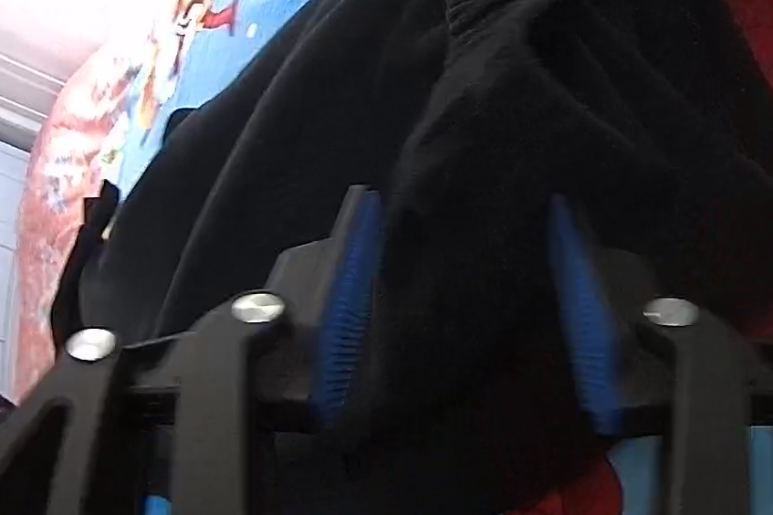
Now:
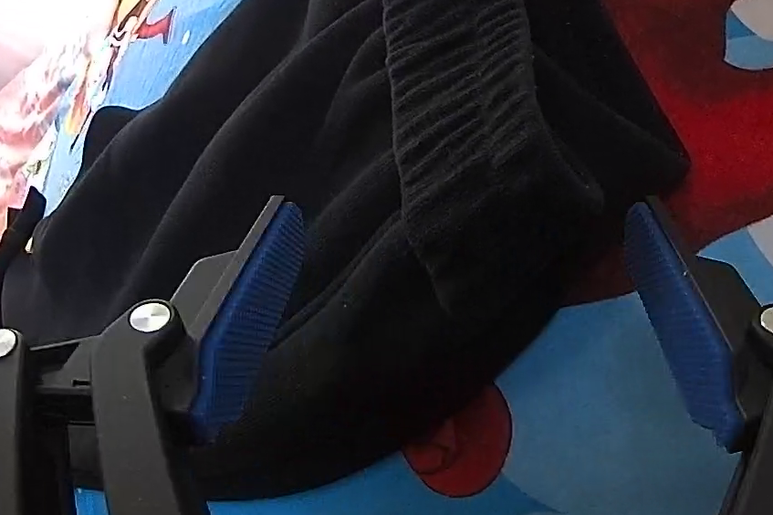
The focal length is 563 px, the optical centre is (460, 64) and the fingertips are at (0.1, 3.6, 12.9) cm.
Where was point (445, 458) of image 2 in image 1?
out of view
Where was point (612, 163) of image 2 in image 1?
[732, 213]
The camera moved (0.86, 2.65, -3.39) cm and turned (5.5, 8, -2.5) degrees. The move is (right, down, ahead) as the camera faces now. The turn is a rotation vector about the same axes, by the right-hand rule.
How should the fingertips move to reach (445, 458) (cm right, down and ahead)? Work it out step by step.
Match in image 1: out of view, so can't triangulate
Depth ≈ 14.8 cm
Right of the camera ≈ -0.5 cm
Down from the camera ≈ 12.6 cm
From the fingertips = (right, down, depth) - fingertips = (-0.5, 12.6, 14.8) - (0.1, 3.6, 12.9) = (-0.6, 9.0, 1.9) cm
If I closed now, would that point be between the fingertips? no
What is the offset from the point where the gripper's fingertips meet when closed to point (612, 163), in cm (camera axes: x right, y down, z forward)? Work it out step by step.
Match in image 1: (732, 213)
Lens distortion: too large to triangulate
Depth ≈ 15.1 cm
Right of the camera ≈ 4.2 cm
Down from the camera ≈ 2.8 cm
From the fingertips = (right, down, depth) - fingertips = (4.2, 2.8, 15.1) - (0.1, 3.6, 12.9) = (4.1, -0.8, 2.2) cm
If I closed now, would that point be between the fingertips? no
